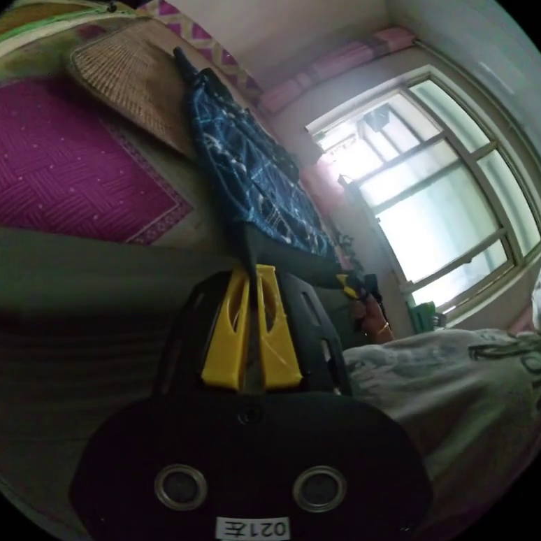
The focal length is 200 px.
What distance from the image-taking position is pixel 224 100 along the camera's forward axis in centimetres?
41.1

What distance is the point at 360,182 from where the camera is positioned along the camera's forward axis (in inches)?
71.63

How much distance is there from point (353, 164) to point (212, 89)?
1.984m

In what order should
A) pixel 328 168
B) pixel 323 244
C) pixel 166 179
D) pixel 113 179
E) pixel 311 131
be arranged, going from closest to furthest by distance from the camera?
pixel 113 179 < pixel 166 179 < pixel 323 244 < pixel 328 168 < pixel 311 131

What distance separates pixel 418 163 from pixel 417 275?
115.8cm

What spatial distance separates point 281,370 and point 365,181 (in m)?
2.211

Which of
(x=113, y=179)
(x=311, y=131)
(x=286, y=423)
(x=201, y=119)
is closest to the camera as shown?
(x=286, y=423)

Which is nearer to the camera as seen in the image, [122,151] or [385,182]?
[122,151]

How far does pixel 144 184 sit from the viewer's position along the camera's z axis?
15.1 cm

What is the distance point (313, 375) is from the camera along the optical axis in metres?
0.064

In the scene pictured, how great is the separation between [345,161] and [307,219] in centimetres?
178.1

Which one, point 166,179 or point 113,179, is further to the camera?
point 166,179

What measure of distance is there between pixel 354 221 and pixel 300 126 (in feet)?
4.302

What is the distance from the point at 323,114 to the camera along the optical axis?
1827mm

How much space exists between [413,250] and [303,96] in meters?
2.227

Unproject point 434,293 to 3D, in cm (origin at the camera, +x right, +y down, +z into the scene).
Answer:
(158.9, 23.3, 153.6)

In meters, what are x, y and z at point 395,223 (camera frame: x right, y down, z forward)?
(1.234, -0.450, 1.702)

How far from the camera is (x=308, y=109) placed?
1888mm

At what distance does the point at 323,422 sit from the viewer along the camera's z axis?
0.045 metres

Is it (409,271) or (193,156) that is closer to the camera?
(193,156)

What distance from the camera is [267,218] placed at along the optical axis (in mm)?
339

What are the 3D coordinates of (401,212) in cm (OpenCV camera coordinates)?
(130.7, -56.1, 167.1)

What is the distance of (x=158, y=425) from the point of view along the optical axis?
4.0 cm
